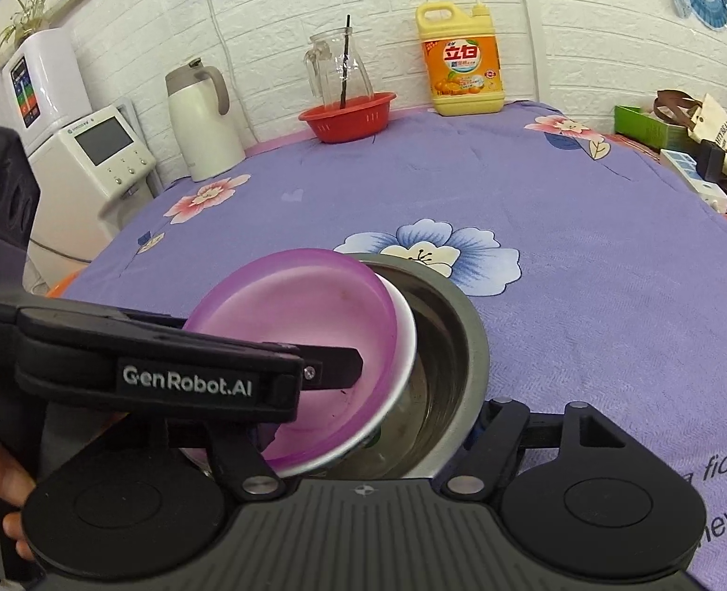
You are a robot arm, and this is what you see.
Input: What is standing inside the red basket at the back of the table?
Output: It is a clear glass pitcher with a dark stick in it.
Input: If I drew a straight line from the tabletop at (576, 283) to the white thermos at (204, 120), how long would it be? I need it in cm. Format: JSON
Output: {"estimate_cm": 68.9}
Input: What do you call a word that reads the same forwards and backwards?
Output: It is called a palindrome.
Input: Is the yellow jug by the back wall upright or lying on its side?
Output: The yellow jug is upright.
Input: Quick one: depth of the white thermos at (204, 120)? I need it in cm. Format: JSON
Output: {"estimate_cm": 58.2}
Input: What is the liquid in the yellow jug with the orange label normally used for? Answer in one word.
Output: Cleaning
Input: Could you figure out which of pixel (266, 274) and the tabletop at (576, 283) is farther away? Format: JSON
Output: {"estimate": "tabletop at (576, 283)"}
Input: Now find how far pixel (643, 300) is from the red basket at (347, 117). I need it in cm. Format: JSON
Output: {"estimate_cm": 51.6}
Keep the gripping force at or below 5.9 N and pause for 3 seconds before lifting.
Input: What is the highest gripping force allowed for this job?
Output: The highest gripping force allowed is 5.9 N.
